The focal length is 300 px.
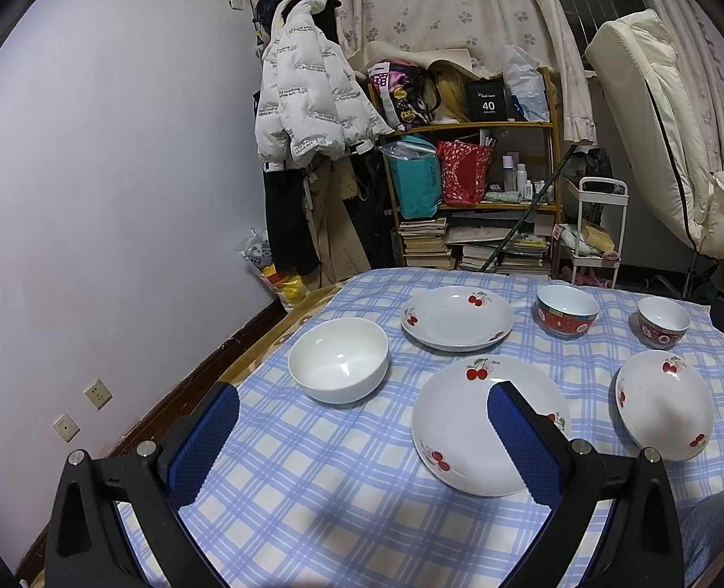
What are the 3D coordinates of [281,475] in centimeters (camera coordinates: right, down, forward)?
(-9.4, 21.2, 29.0)

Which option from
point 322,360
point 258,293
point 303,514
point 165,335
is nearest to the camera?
point 303,514

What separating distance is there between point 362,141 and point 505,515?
1080mm

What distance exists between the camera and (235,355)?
1.238 metres

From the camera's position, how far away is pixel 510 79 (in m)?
0.773

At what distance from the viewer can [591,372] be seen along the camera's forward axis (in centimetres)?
30.9

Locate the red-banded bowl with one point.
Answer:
(567, 311)

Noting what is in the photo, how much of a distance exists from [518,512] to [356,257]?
45.06 inches

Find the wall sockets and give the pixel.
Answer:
[97, 394]

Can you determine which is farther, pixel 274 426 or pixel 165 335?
pixel 165 335

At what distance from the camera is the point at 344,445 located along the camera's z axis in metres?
0.319

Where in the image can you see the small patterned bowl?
(664,321)

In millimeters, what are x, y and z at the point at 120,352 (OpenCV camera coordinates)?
(-882, 208, 800)

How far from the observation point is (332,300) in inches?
25.84

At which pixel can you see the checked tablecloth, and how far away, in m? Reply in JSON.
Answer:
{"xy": [292, 504], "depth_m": 0.254}

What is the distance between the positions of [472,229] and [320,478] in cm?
113.2

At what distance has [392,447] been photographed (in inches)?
12.07

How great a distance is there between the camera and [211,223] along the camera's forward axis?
1.096 metres

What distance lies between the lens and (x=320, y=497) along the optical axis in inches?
10.27

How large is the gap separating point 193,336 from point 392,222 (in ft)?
3.211

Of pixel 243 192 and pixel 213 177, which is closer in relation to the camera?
pixel 213 177

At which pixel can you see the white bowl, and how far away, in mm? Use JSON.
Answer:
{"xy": [338, 359], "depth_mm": 438}
